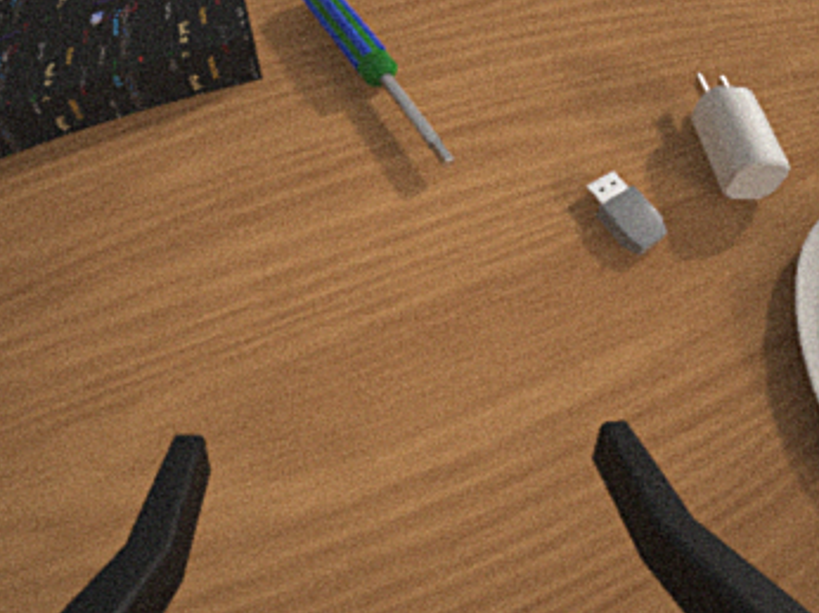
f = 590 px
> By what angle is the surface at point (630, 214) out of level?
around 1°
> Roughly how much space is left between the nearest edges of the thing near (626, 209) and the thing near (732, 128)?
around 1.4 inches
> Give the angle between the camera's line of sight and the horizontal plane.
around 65°
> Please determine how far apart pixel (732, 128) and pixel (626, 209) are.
around 2.3 inches
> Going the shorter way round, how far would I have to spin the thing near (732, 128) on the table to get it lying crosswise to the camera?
around 85°
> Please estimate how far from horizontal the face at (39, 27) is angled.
around 0°
